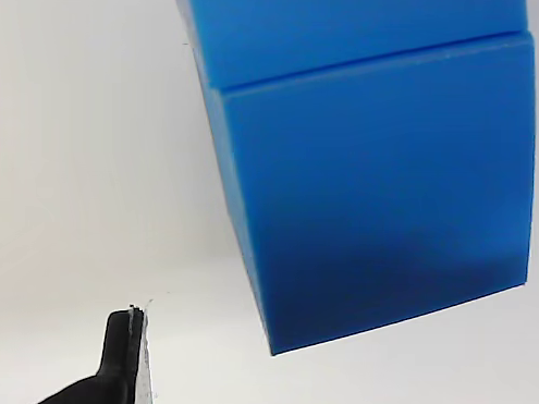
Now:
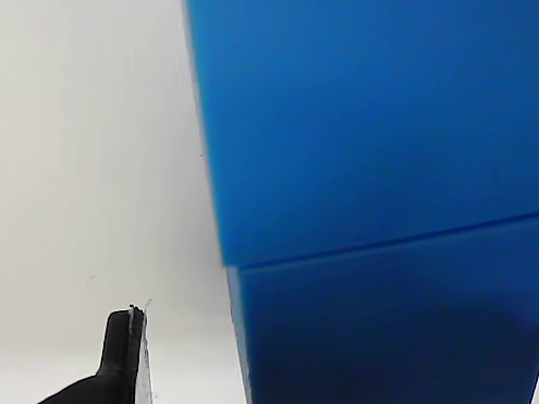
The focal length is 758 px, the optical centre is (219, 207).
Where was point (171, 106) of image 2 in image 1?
[152, 6]
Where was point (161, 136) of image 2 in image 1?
[144, 36]
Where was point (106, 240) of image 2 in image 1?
[98, 144]
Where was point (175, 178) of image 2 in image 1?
[160, 76]
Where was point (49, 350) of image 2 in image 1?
[48, 267]
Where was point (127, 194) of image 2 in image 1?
[116, 96]
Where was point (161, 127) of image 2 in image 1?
[144, 28]
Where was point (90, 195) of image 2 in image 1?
[81, 99]
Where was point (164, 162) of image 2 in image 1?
[149, 62]
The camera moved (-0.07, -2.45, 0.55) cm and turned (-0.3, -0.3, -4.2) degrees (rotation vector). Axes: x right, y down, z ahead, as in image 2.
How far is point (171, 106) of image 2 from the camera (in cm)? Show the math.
Match in image 1: (152, 6)
Lens distortion: too large to triangulate
Depth: about 15.1 cm
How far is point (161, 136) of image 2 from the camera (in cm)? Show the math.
Match in image 1: (144, 36)
Lens distortion: too large to triangulate
Depth: about 15.4 cm
